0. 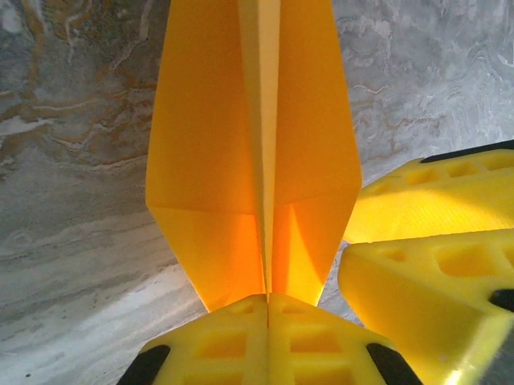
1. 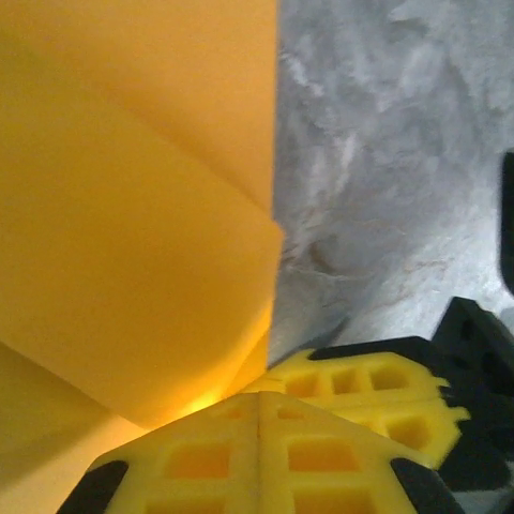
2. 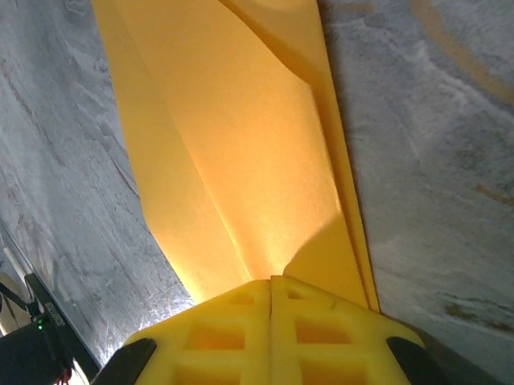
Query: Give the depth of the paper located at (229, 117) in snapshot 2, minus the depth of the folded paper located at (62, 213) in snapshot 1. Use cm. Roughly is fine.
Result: 2 cm
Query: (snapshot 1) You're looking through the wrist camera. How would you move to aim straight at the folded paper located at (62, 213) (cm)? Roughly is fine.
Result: Left by 3 cm, up by 5 cm
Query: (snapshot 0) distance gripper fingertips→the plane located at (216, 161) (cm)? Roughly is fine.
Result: About 5 cm
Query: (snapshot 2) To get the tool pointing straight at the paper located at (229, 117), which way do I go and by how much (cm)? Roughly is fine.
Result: Left by 1 cm, up by 4 cm
